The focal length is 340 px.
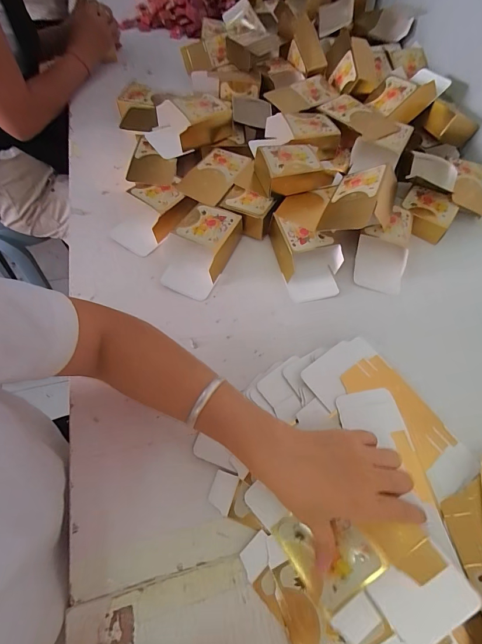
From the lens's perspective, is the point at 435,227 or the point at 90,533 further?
the point at 435,227

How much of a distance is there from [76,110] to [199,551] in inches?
32.53

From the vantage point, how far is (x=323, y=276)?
491 millimetres

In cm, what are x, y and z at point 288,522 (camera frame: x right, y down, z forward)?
(4.4, 18.6, 31.4)

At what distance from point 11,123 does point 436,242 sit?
2.554 feet

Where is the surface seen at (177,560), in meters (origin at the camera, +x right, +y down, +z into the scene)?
(-0.058, 0.216, 0.305)

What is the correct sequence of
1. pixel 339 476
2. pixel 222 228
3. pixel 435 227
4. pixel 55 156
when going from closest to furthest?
1. pixel 339 476
2. pixel 222 228
3. pixel 435 227
4. pixel 55 156

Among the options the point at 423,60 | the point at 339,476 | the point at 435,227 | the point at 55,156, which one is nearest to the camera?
the point at 339,476

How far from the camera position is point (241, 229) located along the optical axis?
52.0cm

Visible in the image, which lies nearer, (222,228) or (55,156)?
(222,228)

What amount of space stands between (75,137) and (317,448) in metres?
0.712

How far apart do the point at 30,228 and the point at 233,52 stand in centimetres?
62.3

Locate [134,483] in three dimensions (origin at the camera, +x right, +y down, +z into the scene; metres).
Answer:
(-0.107, 0.162, 0.339)

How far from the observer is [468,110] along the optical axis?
600 mm

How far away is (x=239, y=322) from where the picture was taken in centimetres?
44.8

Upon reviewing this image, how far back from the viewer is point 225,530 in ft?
1.045

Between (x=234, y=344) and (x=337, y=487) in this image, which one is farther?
(x=234, y=344)

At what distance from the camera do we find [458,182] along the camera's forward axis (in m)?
0.537

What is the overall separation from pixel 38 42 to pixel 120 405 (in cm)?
82.4

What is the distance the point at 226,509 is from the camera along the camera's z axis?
32.8 cm

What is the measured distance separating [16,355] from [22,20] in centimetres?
78.7

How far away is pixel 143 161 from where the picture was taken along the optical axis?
545 mm

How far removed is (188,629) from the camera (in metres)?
0.280
